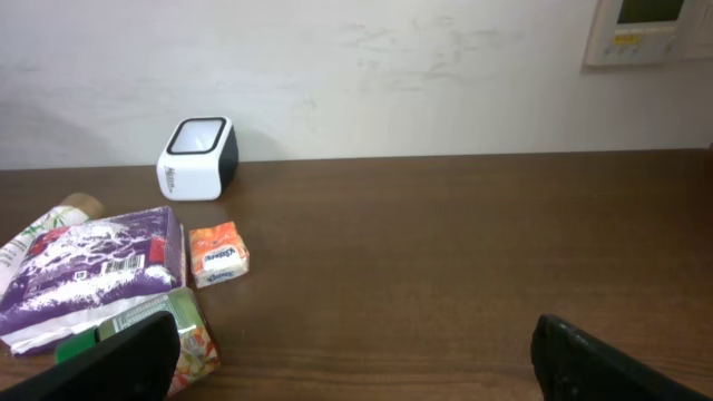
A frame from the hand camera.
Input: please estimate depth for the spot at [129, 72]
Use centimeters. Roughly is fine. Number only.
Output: 58
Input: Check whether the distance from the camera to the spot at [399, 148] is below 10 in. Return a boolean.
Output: False
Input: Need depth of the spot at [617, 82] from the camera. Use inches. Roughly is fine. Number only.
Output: 22
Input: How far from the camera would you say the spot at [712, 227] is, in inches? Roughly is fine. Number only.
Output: 16
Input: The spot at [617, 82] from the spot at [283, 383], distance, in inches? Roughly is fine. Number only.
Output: 25
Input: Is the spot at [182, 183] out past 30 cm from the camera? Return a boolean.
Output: True
